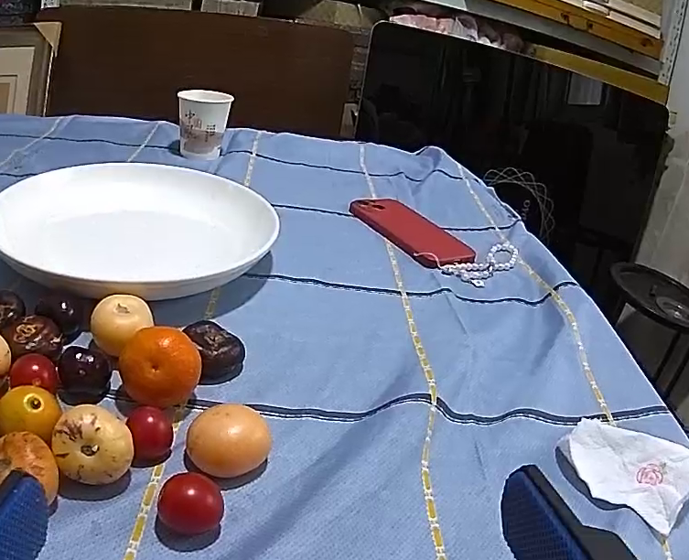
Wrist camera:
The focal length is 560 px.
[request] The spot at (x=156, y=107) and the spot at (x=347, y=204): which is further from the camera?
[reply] Comparing the spot at (x=347, y=204) and the spot at (x=156, y=107), the more distant object is the spot at (x=156, y=107).
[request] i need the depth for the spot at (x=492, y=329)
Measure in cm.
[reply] The distance between the camera and the spot at (x=492, y=329) comes out to 46.0 cm.
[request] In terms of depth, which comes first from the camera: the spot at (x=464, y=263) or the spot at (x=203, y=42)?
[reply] Comparing how far the spot at (x=464, y=263) and the spot at (x=203, y=42) are from the camera, the nearer is the spot at (x=464, y=263).
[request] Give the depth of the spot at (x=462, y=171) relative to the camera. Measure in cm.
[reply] The camera is separated from the spot at (x=462, y=171) by 82.2 cm.
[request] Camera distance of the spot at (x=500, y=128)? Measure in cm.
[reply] Looking through the camera, the spot at (x=500, y=128) is about 151.2 cm away.
